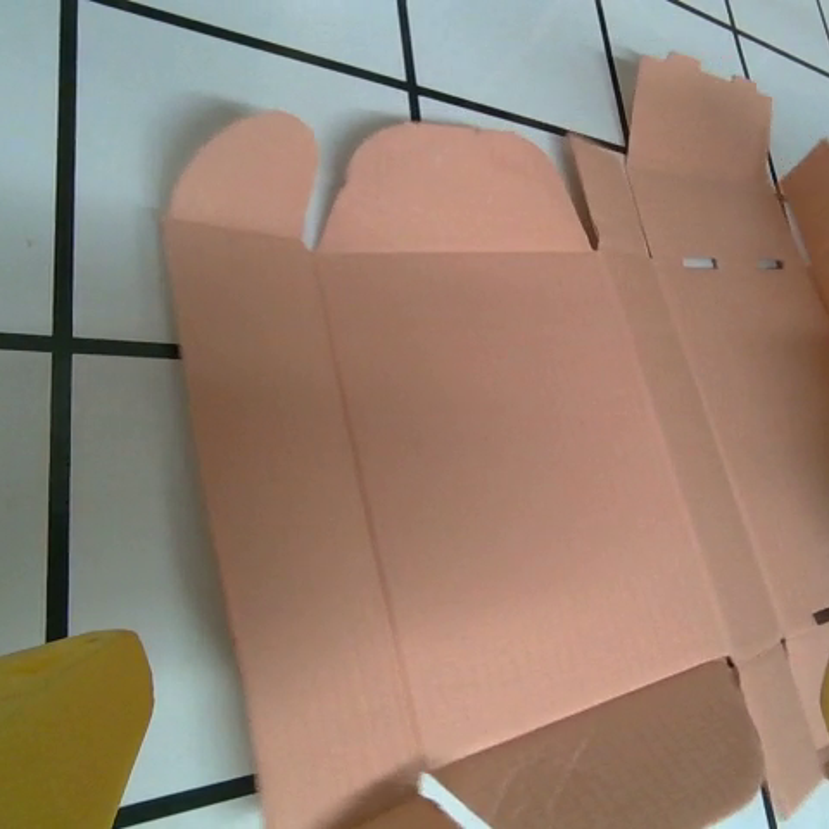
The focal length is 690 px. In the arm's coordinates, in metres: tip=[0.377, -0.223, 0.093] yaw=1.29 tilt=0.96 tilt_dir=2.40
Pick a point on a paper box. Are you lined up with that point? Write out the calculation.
Paper box: at (498, 484)
Where the gripper would land if lowered straight down: (297, 670)
Gap right in the image ≈ 0.056 m
Gap up in the image ≈ 0.052 m
Image right, in the arm's axes = (cos(yaw), sin(yaw)) = (cos(1.29), sin(1.29)) = (0.277, 0.961)
Image up, in the arm's axes = (-sin(yaw), cos(yaw)) = (-0.961, 0.277)
Move = gap right × image right + gap up × image up = 0.056 × (0.277, 0.961) + 0.052 × (-0.961, 0.277) = (-0.034, 0.068) m
New position = tip + move = (0.377, -0.223) + (-0.034, 0.068) = (0.343, -0.155) m
Length of the move = √((-0.034)² + 0.068²) = 0.076 m
Lined up (within 0.02 m)? 0.076 ≥ 0.02, so no
